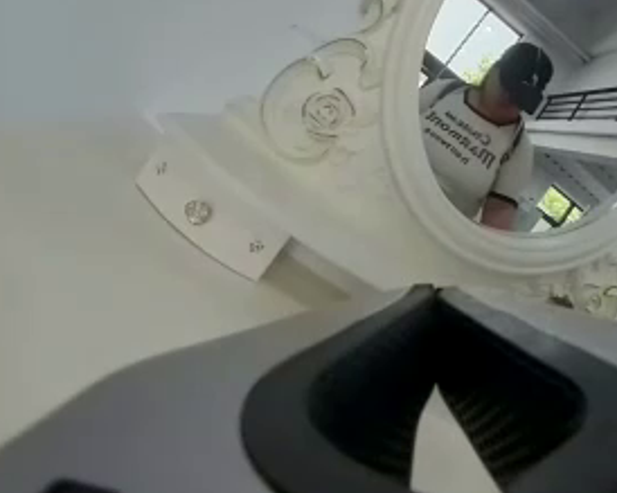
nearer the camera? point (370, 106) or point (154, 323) Point (154, 323).
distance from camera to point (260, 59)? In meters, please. 0.406 meters.
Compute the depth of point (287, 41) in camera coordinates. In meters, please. 0.392 meters.
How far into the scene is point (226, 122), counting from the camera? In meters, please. 0.434 meters.
